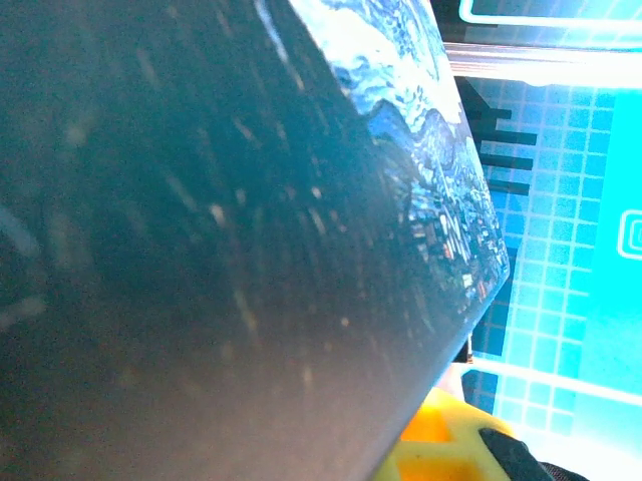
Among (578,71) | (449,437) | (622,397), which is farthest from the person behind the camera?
(578,71)

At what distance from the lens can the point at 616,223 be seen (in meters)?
0.60

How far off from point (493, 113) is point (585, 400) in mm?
477

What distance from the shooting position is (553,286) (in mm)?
611

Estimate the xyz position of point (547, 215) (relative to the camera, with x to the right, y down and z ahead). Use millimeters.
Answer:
(366, -39, 626)

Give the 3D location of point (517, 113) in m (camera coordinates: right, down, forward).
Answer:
(0.332, -0.214, 0.655)

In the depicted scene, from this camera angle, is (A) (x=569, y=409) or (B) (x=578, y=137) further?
(B) (x=578, y=137)

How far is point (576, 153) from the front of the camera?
628 millimetres

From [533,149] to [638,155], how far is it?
0.15 m

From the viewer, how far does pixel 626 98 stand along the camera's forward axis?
621mm

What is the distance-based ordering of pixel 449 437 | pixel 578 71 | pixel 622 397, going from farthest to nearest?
1. pixel 578 71
2. pixel 622 397
3. pixel 449 437

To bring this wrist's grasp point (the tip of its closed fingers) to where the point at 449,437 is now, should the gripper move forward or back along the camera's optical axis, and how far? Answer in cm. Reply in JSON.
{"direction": "back", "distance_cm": 3.3}

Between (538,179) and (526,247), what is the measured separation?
113 mm

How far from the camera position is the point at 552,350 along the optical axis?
1.969 feet

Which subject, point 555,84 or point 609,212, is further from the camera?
point 555,84

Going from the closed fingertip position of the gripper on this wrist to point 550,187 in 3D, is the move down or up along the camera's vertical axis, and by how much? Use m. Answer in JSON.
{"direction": "up", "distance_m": 0.119}

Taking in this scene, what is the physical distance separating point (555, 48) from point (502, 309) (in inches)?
16.74

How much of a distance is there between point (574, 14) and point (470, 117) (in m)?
0.19

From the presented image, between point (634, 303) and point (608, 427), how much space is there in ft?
0.62

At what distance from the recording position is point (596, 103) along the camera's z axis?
630 millimetres

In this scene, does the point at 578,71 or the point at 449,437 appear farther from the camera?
the point at 578,71

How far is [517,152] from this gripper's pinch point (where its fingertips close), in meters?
0.67

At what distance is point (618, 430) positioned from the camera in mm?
569

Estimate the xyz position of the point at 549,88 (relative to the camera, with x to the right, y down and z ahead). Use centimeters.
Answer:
(38.3, -25.4, 64.8)

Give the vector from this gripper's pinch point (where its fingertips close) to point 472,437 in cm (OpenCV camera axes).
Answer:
(2.2, -0.4, -3.3)

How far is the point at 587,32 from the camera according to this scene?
1.882 feet

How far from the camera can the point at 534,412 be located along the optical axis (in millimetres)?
595
